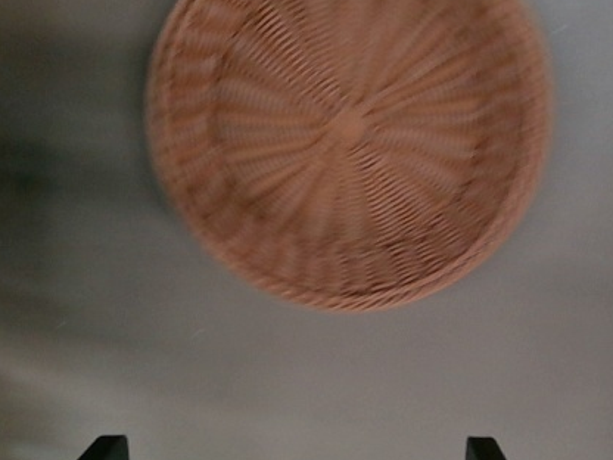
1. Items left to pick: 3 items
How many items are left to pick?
There are 3 items left to pick.
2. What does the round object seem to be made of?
Woven wicker
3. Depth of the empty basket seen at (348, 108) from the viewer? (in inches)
18.1 inches
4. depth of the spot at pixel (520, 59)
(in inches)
15.6 inches
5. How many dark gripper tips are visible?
Two
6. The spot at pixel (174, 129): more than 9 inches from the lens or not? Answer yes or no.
yes
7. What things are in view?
A round basket, a grey surface and two dark gripper tips
